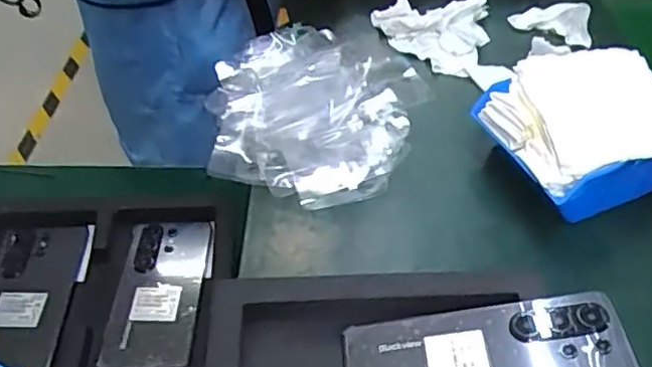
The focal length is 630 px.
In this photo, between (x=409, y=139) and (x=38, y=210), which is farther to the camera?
(x=38, y=210)

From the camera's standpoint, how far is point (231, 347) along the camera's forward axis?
1.276 ft

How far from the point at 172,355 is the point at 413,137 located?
28.6 cm

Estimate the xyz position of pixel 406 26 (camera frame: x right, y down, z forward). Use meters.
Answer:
(0.090, -0.173, 0.693)

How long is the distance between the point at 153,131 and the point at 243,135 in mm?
552

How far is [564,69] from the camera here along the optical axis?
1.691ft

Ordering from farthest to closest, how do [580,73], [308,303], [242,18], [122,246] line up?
[242,18] > [122,246] > [580,73] > [308,303]

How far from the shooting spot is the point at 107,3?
0.927 meters

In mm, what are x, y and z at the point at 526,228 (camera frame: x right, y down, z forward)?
(160, 36, 493)

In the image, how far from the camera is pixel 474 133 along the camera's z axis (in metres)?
0.574

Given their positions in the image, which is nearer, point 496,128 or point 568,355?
point 568,355

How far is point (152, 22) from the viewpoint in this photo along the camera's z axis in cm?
90.8

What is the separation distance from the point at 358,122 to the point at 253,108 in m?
0.098

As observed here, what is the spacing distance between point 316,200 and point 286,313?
12.2 centimetres

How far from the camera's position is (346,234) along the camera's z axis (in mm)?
492

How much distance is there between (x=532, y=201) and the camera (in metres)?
0.510

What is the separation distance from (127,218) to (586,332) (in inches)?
18.28

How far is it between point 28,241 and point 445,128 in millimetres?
435

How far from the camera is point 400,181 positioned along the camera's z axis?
0.533 meters

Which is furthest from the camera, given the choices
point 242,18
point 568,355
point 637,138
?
point 242,18

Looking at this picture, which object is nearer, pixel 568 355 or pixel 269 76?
pixel 568 355

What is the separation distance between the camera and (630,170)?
0.462m

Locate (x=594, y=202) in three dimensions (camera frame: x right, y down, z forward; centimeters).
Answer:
(21.1, 1.5, 48.5)
